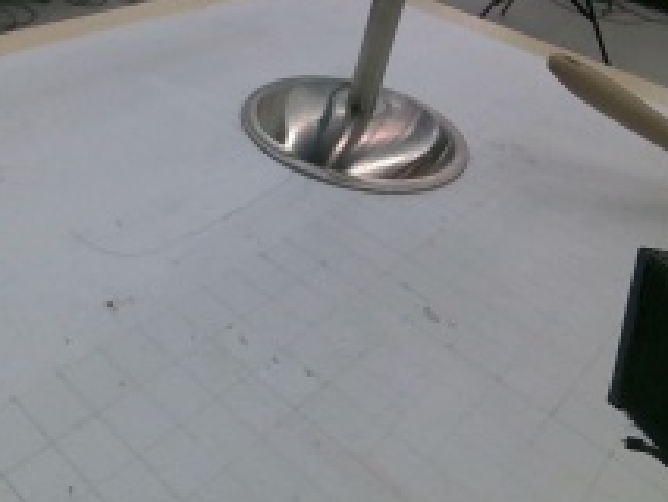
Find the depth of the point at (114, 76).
It's about 454 mm away.
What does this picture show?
A white tabletop with faint grid lines holds a round, shiny metal object with a rod sticking up, while part of a light wooden object and a black object show at the right edge.
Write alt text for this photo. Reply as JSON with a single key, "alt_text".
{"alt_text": "A shiny metal bowl-shaped object on a white table marked with faint grid lines, with a straight rod rising from it."}
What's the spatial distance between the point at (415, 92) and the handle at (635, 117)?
Around 152 mm, point to point.
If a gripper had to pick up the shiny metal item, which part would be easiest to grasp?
The upright rod rising from it.
